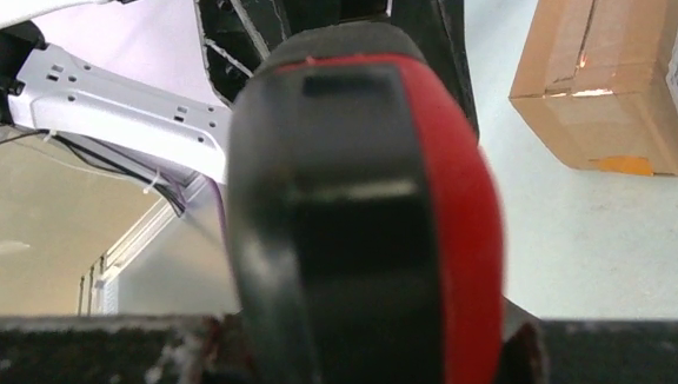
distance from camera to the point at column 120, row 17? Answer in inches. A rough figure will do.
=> 28 in
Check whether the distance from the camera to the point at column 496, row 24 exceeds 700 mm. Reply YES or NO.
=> NO
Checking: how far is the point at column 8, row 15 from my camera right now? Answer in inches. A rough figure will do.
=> 14 in
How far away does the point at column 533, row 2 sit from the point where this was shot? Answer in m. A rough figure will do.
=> 0.54 m
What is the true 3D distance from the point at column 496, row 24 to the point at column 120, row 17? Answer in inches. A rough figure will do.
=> 20 in
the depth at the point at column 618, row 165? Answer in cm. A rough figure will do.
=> 38 cm
